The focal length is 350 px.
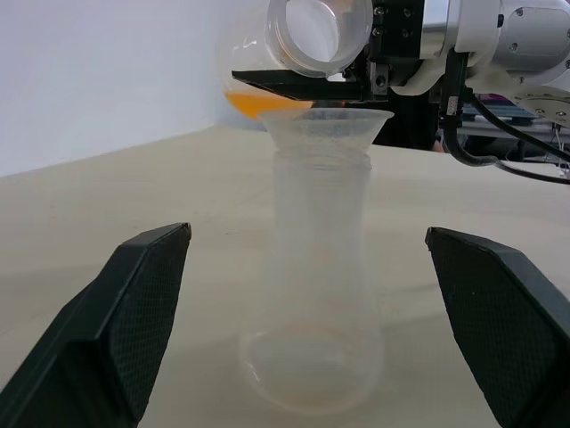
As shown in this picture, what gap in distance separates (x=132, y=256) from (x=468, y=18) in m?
0.201

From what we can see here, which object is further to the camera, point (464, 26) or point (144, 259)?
point (464, 26)

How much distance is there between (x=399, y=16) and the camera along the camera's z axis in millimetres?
183

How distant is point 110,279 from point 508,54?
240 mm

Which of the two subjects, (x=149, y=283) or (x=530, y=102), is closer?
(x=149, y=283)

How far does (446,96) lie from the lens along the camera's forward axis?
19.8 centimetres

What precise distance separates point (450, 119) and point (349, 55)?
0.068 meters

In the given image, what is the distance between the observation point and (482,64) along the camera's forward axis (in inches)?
8.03

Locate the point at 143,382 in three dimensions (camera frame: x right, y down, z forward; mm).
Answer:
(-28, 34, 70)

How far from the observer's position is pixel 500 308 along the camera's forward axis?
0.069 m

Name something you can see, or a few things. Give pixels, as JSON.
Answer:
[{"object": "bottle", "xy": [313, 284]}, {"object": "funnel", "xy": [325, 124]}]

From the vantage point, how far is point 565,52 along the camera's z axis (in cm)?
20.1

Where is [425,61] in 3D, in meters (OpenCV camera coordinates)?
(0.079, -0.086, 0.195)

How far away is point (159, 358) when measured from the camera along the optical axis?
0.078 metres

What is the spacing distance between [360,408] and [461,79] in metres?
0.184

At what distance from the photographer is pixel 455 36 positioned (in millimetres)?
180

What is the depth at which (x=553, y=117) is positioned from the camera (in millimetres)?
247
